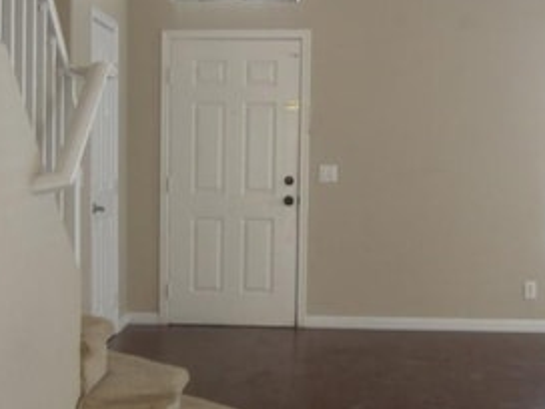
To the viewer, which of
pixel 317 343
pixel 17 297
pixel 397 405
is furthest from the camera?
pixel 317 343

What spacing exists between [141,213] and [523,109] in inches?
112

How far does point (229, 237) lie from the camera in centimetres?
679

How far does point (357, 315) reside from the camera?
6.82m

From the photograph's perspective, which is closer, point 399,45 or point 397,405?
point 397,405

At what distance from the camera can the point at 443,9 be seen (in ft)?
22.1

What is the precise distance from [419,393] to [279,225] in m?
2.14

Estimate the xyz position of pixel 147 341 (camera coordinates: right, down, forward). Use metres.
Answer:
(-0.84, 0.92, 6.14)

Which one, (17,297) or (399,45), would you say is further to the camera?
(399,45)

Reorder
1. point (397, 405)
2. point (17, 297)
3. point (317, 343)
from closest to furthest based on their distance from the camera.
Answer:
point (17, 297) < point (397, 405) < point (317, 343)

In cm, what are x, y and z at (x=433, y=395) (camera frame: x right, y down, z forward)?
(86, 103, 494)

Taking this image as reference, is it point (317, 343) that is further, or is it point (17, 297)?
point (317, 343)

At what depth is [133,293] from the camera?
22.3 ft

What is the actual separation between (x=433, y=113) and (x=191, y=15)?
1875 mm

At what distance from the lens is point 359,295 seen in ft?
22.4

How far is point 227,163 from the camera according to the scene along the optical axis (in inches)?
267

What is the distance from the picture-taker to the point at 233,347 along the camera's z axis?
6056 mm

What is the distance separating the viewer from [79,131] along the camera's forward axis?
114 inches

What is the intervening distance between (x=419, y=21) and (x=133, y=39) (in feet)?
6.71

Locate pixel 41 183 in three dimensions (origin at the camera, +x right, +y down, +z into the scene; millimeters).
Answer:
(-677, -61, 2692)

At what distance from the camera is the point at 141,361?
150 inches

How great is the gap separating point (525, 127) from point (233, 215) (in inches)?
86.0

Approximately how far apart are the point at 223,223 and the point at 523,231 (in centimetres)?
217
